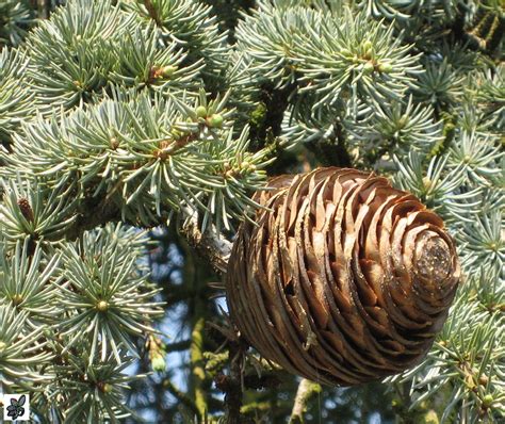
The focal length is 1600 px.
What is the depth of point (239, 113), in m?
0.510
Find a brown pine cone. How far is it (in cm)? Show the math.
Position in the image: (341, 277)
Edge pixels: (228, 264), (454, 290)
Size in the image = √((454 − 228)² + (290 − 264)²) = 227 px
Physical size ≈ 6.4 cm
Distance from the camera = focal length × physical size ÷ size in the image = 1600 × 6.4 ÷ 227 = 45.1 cm
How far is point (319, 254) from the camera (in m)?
0.449
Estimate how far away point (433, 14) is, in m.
0.603
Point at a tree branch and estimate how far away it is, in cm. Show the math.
Position in the image: (207, 242)
Edge pixels: (183, 211), (227, 263)
Size in the image = √((227 − 183)² + (263 − 211)²) = 68 px
Physical size ≈ 2.1 cm
Distance from the camera = focal length × physical size ÷ size in the image = 1600 × 2.1 ÷ 68 = 49.4 cm
